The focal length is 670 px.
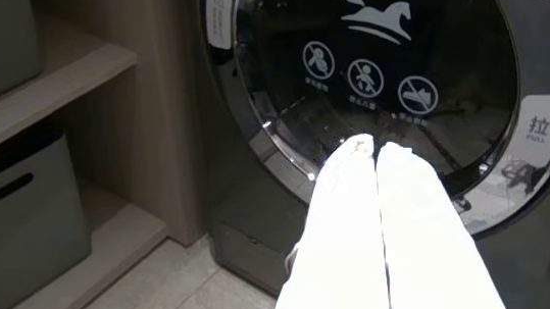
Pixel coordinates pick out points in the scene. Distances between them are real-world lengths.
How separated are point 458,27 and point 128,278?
0.86m

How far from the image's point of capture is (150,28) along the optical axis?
3.589 ft

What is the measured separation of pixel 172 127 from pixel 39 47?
0.26 meters

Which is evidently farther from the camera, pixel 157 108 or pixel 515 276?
pixel 157 108

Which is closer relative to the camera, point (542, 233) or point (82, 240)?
point (542, 233)

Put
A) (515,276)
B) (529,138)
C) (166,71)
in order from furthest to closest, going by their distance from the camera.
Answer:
(166,71), (515,276), (529,138)

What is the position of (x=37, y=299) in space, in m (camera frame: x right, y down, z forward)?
(-0.444, 0.271, 1.263)

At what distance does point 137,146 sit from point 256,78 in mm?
404

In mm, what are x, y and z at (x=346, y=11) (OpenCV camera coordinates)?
(90, -178, 856)

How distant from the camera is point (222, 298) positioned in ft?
4.31

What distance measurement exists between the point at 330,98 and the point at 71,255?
0.65 meters

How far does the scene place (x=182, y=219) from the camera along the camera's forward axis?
136.7 cm

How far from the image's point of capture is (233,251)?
1305mm

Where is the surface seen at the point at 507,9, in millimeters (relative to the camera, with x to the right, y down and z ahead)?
(252, -157, 727)

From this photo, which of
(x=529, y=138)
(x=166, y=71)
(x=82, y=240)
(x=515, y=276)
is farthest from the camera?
(x=82, y=240)

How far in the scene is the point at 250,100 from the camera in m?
1.03

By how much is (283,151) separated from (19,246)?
1.640 feet

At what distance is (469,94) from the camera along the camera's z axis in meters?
0.81

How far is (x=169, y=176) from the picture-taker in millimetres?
1305

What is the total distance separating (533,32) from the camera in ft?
2.37

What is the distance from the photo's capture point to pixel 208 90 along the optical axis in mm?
1083

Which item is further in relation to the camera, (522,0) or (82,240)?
(82,240)

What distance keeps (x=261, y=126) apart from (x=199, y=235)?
0.45m
